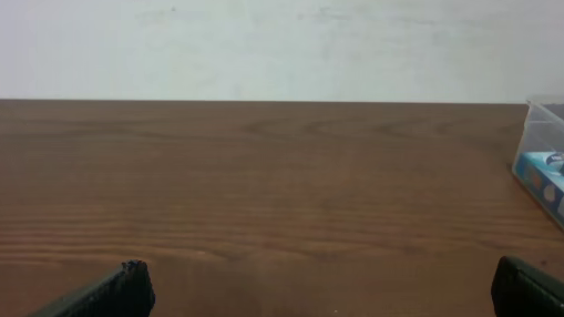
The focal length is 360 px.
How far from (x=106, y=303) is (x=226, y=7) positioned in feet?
1.743

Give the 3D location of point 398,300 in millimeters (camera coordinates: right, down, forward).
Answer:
(93, 113, 281)

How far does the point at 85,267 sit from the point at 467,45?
1.967 feet

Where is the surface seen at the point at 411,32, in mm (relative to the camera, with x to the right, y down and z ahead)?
(208, -202, 555)

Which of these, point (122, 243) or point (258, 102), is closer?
point (122, 243)

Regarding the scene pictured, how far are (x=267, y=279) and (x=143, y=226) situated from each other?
13.9 cm

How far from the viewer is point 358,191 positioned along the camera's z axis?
1.332 ft

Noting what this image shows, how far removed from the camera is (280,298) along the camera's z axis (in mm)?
287

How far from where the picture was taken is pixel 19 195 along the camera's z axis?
0.407 meters

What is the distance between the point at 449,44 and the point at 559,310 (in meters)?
0.587

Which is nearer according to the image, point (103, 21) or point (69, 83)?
point (103, 21)

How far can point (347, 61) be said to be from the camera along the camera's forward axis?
1.913 ft

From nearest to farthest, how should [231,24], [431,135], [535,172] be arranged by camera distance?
[535,172] → [431,135] → [231,24]

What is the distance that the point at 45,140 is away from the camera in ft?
1.683

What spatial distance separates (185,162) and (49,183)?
0.482 feet

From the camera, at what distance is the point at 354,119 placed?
0.566m

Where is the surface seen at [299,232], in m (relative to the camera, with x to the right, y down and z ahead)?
(0.018, 0.071, 0.351)

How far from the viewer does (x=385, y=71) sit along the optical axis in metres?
0.591

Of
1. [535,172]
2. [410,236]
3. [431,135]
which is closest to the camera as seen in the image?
[410,236]

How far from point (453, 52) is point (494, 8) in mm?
88

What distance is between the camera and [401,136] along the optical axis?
0.515 meters

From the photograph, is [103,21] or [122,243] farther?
[103,21]

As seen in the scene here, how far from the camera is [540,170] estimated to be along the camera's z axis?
381mm
